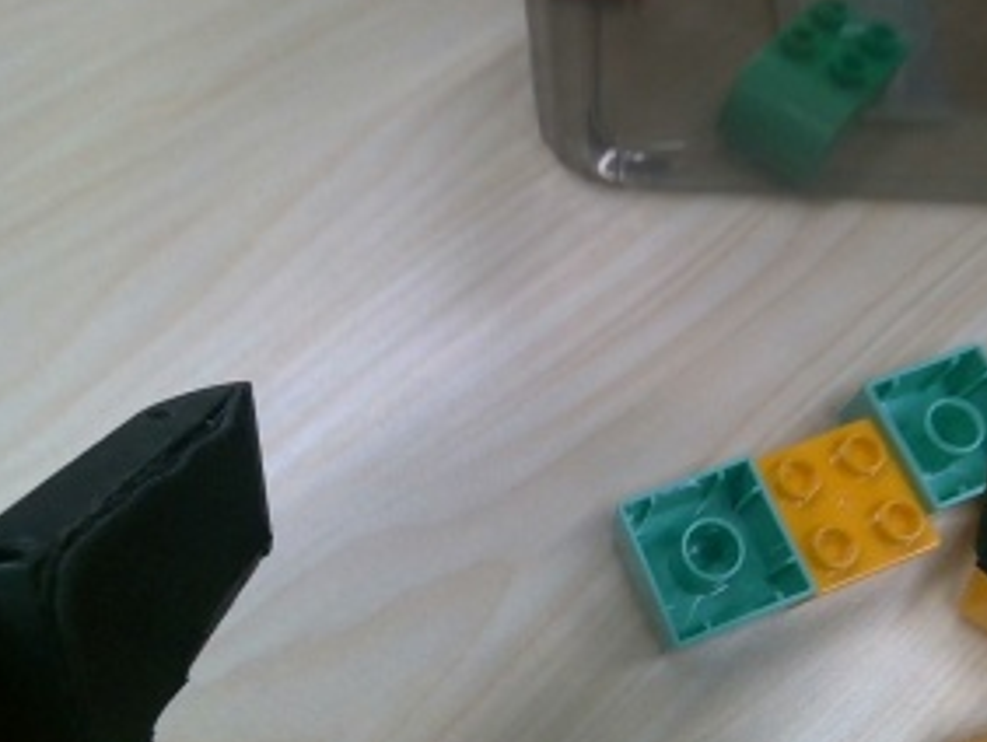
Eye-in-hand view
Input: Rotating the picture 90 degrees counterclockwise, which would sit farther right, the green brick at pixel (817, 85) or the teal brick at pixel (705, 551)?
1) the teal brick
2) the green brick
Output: 1) the teal brick
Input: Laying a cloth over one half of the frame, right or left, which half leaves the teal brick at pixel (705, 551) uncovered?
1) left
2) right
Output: 1) left
